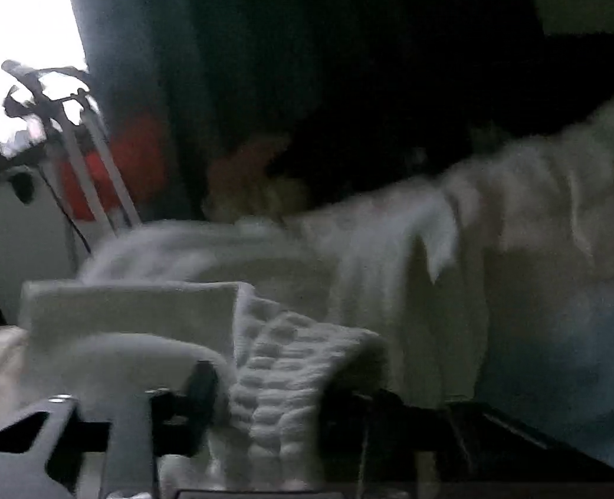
how far is it the surface at (265, 172) to the surface at (181, 206)
Use cm.
35

is the surface at (499, 399) nearer to camera compared to the surface at (275, 127)
(Y/N)
Y

whats closer to the camera the surface at (493, 189) or the surface at (187, 37)
surface at (493, 189)

